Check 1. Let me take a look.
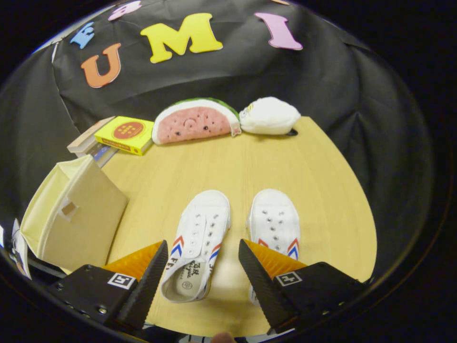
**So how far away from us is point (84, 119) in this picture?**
25 in

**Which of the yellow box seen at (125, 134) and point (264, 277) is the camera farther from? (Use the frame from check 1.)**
The yellow box seen at (125, 134)

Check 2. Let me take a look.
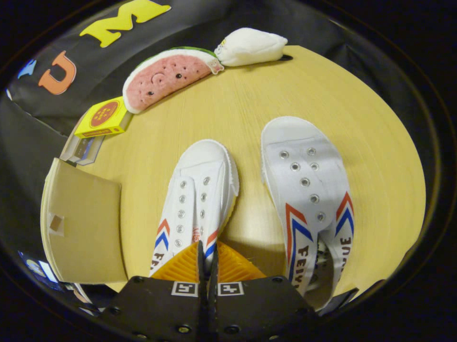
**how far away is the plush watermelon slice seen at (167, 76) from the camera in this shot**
11 in

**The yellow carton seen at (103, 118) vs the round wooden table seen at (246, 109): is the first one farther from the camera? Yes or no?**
Yes

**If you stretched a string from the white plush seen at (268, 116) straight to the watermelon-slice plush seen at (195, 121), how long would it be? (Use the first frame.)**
9 in

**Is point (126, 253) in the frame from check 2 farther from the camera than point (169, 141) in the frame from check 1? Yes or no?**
No

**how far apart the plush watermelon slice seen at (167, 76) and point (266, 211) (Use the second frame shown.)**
16 in

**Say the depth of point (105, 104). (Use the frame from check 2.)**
15 in

